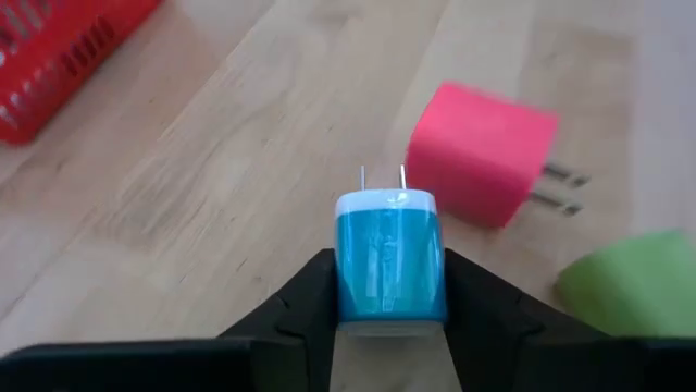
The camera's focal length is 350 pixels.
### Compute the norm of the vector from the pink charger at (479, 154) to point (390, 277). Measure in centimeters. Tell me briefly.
Roughly 4.7 cm.

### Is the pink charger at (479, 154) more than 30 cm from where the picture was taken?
nope

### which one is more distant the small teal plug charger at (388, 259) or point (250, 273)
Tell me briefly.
Probably point (250, 273).

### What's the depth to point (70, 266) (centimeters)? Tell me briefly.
12.6 cm.

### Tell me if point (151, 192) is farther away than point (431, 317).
yep

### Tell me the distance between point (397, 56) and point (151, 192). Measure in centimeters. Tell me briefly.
Roughly 12.8 cm.

